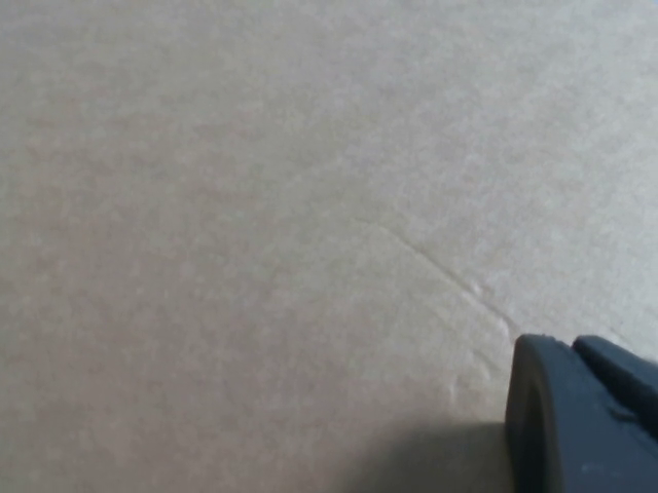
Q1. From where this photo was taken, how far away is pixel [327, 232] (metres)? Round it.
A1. I'd estimate 0.14 metres.

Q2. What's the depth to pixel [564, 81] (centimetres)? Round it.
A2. Roughly 19 centimetres from the viewpoint.

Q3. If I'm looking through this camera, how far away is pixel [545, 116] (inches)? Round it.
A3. Around 7 inches.

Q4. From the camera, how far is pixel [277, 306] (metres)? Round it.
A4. 0.13 metres from the camera.

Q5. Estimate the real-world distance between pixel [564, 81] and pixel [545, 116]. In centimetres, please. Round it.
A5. approx 2 centimetres

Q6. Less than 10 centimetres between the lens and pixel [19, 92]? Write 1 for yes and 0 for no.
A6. 0

